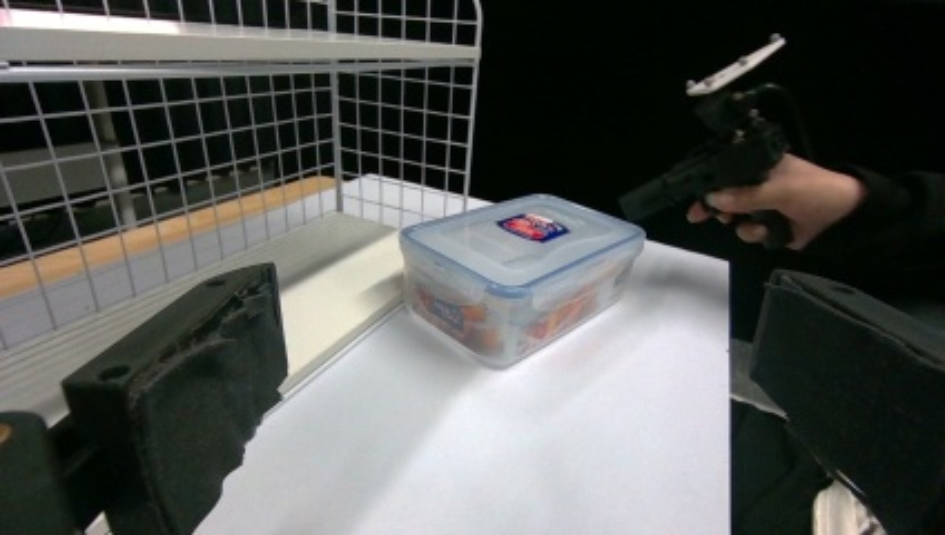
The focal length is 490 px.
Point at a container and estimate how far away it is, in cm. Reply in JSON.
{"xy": [520, 273], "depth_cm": 32.6}
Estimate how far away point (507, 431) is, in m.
0.286
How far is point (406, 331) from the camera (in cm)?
37.1
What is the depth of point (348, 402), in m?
0.296
